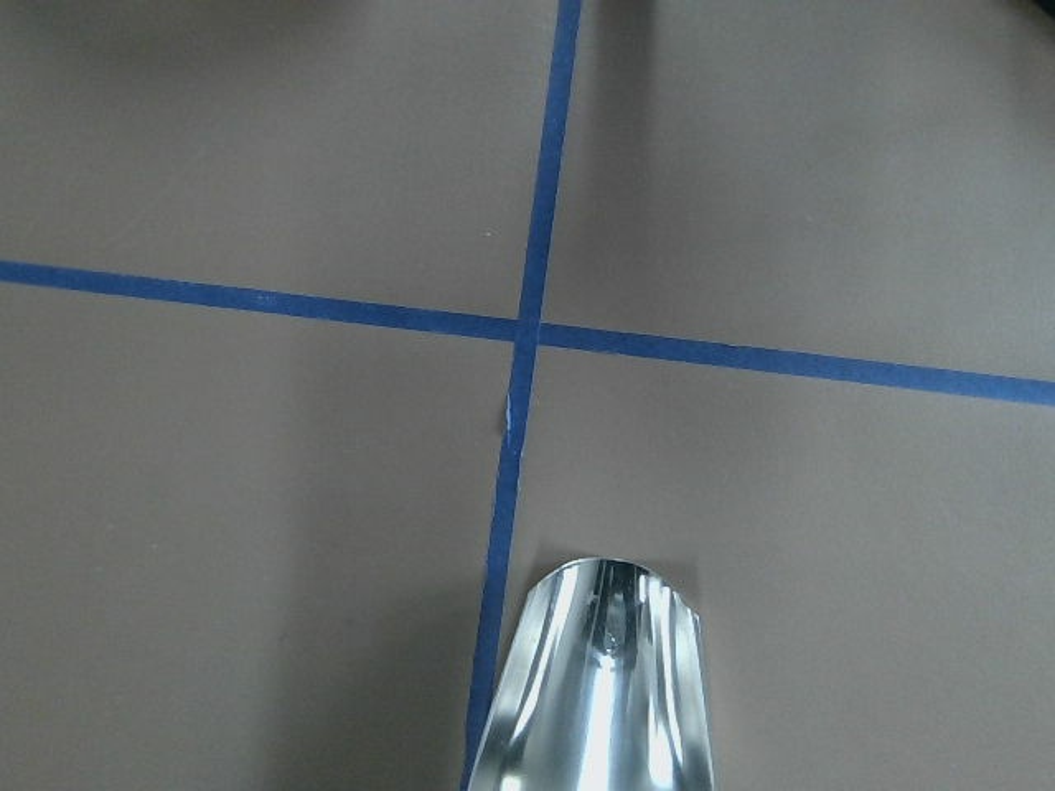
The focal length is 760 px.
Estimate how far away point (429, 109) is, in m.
0.34
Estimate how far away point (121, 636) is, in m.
0.35
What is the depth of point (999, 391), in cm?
32.1
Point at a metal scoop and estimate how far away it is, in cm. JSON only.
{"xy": [610, 683], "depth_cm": 31.2}
